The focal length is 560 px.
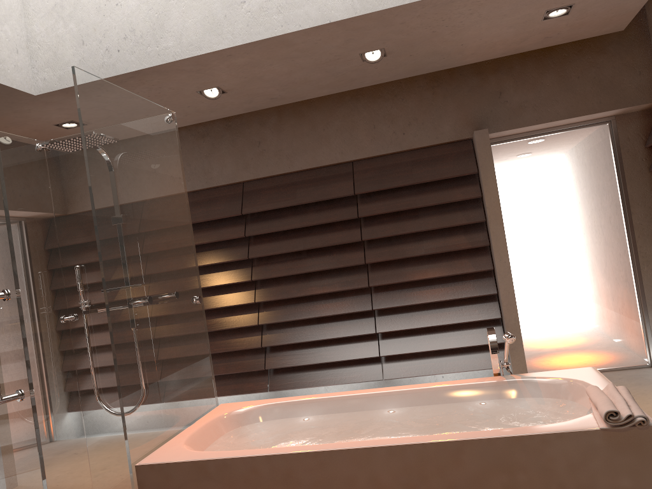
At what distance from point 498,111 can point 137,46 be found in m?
2.68

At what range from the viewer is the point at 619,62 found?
4.21 m

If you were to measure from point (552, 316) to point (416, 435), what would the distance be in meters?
2.61

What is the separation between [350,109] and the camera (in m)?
4.66

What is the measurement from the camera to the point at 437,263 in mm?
4492

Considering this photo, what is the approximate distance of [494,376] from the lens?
289cm

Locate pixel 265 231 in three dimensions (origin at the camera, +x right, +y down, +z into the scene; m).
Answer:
(-0.51, -0.11, 4.74)

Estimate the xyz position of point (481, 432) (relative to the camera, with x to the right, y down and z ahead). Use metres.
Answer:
(0.58, 0.70, 2.11)

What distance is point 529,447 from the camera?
6.59 ft

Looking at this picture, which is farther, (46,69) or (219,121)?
(219,121)

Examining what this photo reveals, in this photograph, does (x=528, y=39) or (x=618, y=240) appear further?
(x=618, y=240)

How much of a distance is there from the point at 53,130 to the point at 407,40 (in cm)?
270

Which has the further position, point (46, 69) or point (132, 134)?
point (46, 69)

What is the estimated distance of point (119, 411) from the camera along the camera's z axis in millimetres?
3355

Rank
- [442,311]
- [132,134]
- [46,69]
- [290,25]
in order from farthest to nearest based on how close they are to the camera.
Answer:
[442,311]
[46,69]
[290,25]
[132,134]

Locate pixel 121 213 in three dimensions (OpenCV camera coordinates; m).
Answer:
(-0.93, -0.14, 2.57)

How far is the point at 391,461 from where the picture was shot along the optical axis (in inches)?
83.4

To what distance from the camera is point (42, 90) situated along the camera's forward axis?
3483 mm

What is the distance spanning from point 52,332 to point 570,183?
3916 mm

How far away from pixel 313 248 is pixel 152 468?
258cm

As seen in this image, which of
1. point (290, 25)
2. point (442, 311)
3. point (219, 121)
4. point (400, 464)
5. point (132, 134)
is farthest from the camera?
point (219, 121)

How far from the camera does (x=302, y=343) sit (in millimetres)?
4778

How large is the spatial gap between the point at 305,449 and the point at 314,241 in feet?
8.55
